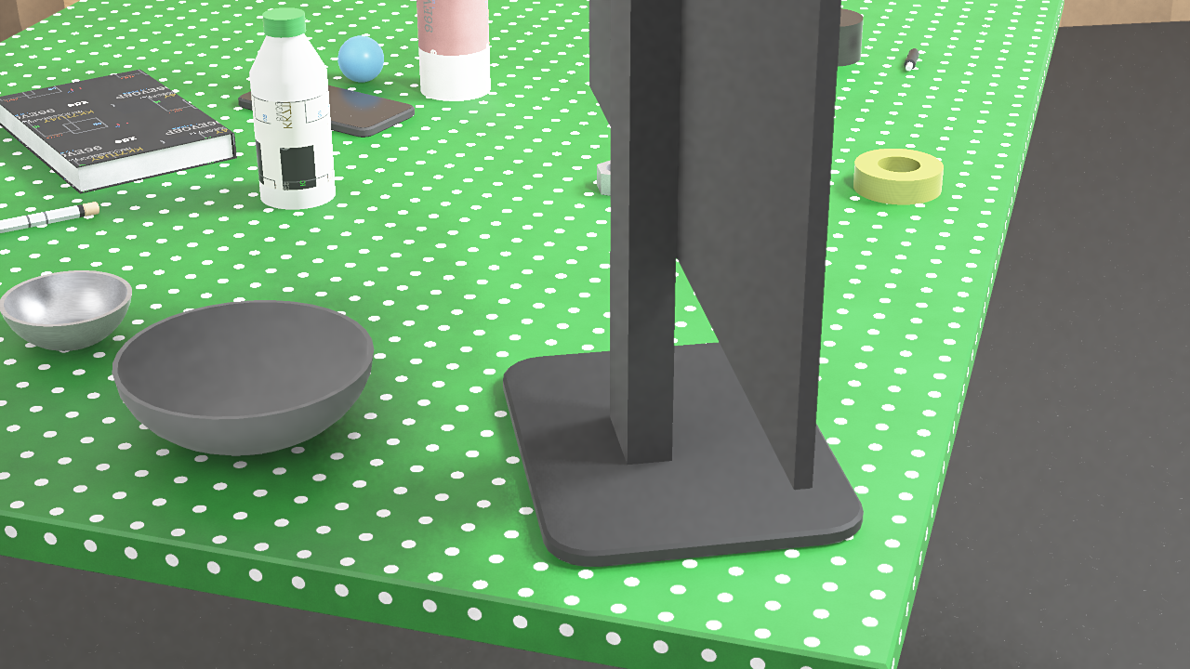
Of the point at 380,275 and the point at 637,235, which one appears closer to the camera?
the point at 637,235

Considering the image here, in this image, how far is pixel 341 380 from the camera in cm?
108.5

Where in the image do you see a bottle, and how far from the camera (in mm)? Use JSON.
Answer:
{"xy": [291, 115], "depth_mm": 1324}

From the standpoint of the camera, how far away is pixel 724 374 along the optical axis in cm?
110.4

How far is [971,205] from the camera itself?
1361 mm

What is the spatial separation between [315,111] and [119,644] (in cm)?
132.5

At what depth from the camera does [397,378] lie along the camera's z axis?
1122 mm

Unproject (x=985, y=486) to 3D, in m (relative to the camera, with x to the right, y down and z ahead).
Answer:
(0.592, 0.230, 2.801)

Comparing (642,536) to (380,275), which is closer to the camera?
(642,536)

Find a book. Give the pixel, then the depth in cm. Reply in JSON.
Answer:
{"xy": [114, 130], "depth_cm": 144.2}

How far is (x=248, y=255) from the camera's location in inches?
50.51

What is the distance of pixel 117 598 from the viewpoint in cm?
254.2

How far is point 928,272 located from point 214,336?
480 millimetres

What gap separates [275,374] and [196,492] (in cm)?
12.3

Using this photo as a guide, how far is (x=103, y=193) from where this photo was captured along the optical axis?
1.384m

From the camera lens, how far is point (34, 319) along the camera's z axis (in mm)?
1176

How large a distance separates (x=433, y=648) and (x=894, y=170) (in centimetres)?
124.9

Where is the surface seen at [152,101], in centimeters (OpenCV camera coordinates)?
(-36.0, -18.9, 150.2)

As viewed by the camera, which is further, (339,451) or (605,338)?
(605,338)
